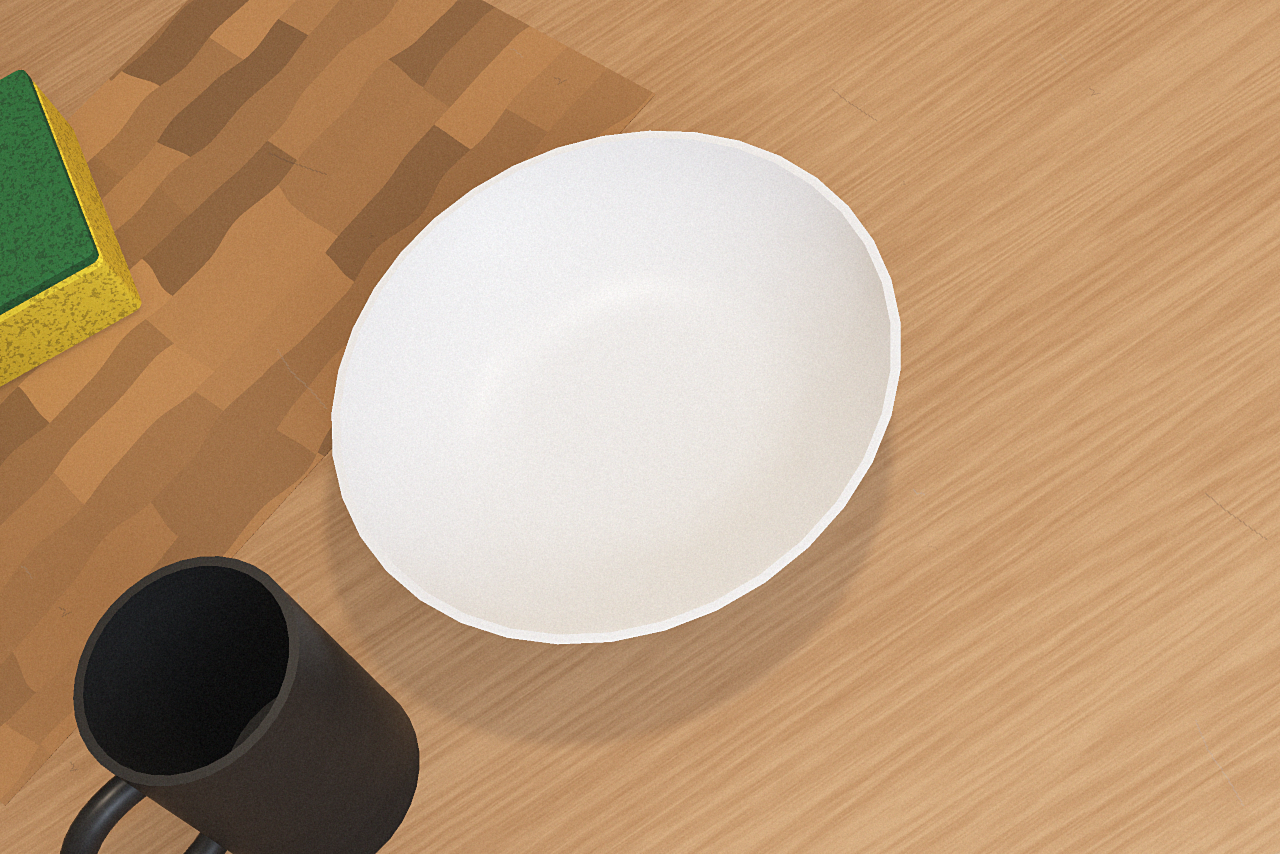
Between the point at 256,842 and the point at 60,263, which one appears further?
the point at 60,263

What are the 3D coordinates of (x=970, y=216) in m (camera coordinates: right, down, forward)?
(0.110, -0.070, 0.645)

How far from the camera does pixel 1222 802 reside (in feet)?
1.742

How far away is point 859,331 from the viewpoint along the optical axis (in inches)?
23.86

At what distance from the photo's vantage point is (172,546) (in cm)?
66.4

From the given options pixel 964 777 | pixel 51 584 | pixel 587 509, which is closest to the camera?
pixel 964 777

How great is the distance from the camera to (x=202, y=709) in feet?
1.954

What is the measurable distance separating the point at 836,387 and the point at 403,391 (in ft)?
0.476

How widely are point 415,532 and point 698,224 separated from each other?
0.142 meters

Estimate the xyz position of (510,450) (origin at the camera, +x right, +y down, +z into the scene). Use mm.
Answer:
(-43, 8, 643)

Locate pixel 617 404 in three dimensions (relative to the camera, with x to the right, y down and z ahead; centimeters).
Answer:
(-0.7, -0.7, 64.1)

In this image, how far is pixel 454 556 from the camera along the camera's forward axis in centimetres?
61.1

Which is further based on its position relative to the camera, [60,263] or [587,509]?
[60,263]

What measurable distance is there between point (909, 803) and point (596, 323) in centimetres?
20.0

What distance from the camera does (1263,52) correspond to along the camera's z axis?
646 mm

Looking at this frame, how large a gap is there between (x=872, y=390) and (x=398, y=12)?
0.283 m

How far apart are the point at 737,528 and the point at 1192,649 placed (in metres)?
0.141

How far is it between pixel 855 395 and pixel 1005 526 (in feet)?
0.200

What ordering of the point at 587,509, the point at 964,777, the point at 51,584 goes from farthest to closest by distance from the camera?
1. the point at 51,584
2. the point at 587,509
3. the point at 964,777

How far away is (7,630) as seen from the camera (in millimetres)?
666

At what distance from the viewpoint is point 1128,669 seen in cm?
55.6

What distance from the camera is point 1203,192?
24.64 inches
